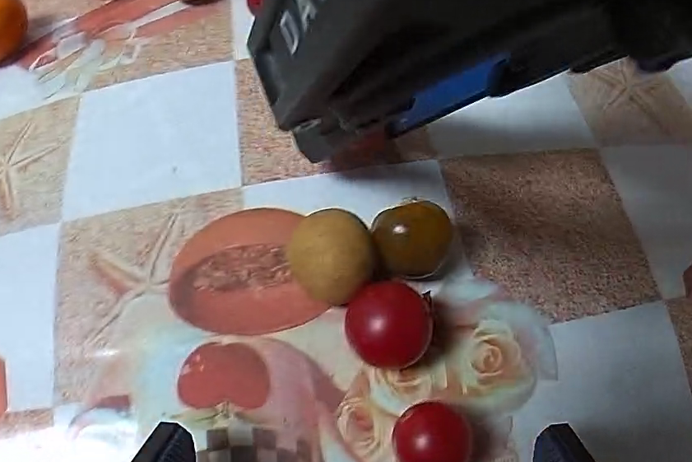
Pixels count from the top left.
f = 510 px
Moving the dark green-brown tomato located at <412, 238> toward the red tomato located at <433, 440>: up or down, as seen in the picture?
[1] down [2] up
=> 1
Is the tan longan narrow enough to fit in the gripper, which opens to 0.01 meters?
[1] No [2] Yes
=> 1
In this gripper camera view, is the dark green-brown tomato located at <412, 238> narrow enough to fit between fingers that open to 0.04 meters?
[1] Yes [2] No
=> 1
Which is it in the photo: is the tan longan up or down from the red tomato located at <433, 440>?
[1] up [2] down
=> 1
